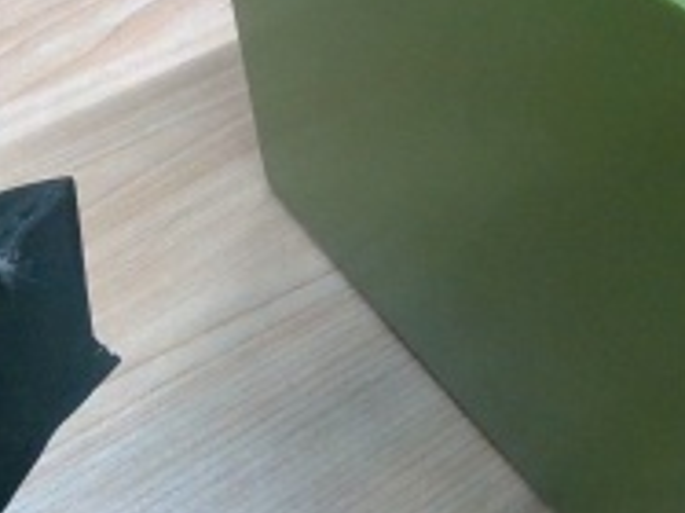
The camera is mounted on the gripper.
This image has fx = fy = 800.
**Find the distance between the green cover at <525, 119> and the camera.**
~0.106 meters

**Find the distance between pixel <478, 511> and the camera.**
~0.176 meters

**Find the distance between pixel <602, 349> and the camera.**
~0.120 meters

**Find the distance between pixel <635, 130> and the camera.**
~0.089 meters

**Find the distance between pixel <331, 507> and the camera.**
~0.178 meters

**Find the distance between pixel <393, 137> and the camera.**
~0.143 meters

